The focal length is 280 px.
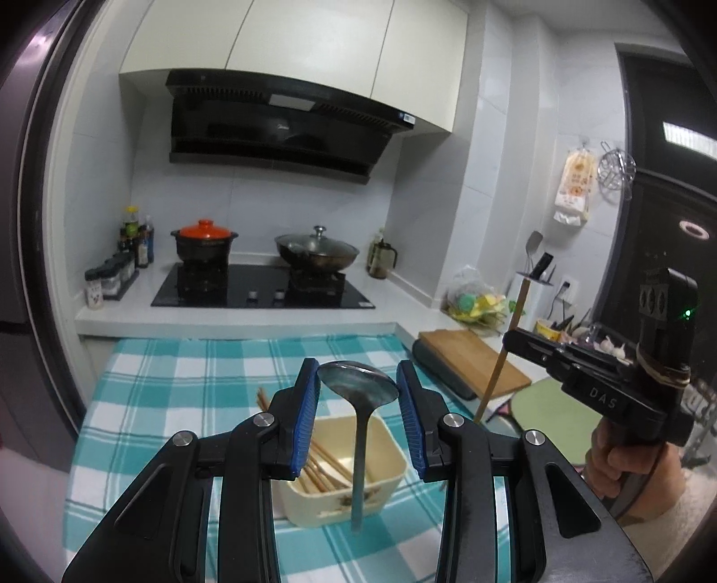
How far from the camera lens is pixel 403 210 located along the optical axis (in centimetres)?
125.3

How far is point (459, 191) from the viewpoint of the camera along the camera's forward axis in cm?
92.8

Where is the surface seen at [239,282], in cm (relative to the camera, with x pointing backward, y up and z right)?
(-92.9, 5.3, -41.7)

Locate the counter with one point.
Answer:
(224, 319)

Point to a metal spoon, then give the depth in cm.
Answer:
(359, 390), 11.7 cm

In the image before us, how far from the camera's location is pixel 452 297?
102.6 centimetres

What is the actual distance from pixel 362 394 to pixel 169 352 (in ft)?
2.168

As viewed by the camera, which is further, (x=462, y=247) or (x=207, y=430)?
(x=462, y=247)

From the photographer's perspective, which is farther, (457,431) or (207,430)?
(207,430)

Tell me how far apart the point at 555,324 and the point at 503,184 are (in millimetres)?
587

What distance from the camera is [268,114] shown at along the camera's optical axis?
801 millimetres

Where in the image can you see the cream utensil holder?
(386,476)

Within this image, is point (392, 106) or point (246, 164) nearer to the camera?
point (392, 106)

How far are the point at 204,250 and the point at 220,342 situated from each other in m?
0.321

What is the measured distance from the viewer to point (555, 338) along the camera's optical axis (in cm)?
81.3

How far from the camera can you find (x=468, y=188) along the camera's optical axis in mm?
920

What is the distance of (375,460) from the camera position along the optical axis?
38.6cm

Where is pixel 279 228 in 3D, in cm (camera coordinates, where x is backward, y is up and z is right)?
(-119.2, 30.8, -34.7)

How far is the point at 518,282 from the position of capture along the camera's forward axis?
90.6 cm

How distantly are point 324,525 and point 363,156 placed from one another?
47.11 inches
